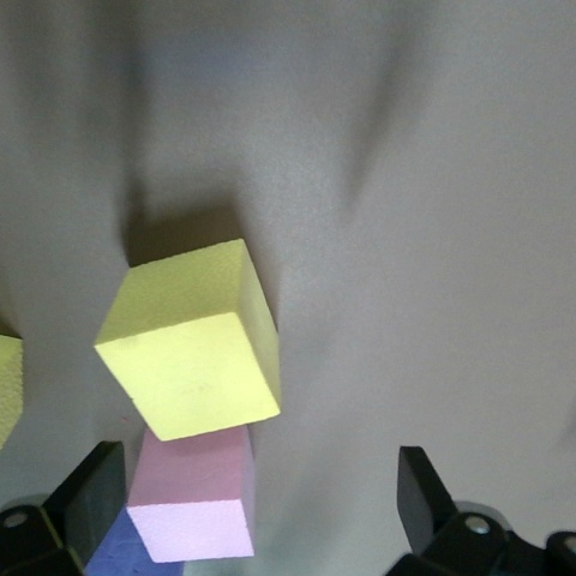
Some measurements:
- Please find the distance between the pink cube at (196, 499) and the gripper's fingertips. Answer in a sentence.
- From the end effector fingertips to the pink cube at (196, 499) it is 9.8 cm.
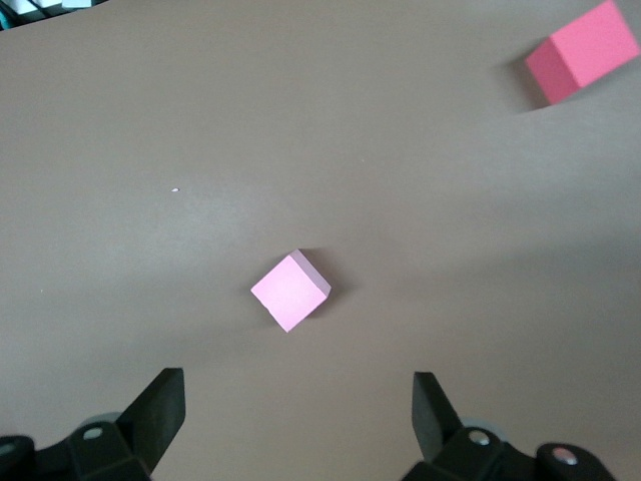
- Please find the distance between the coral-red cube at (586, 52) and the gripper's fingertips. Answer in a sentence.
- From the end effector fingertips to the coral-red cube at (586, 52) it is 41.5 cm.
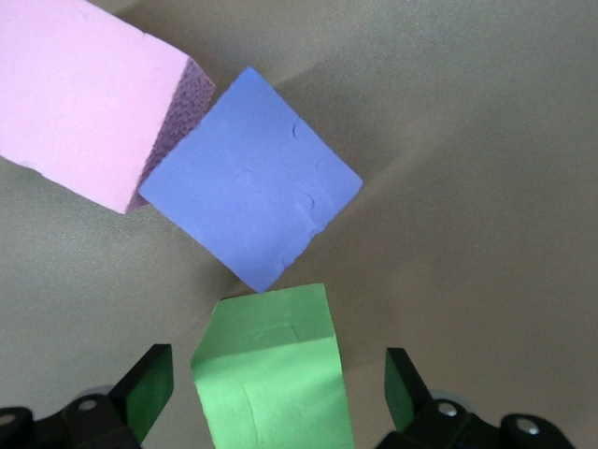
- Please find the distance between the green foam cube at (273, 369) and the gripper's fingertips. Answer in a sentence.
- From the end effector fingertips to the green foam cube at (273, 369) it is 2.6 cm.
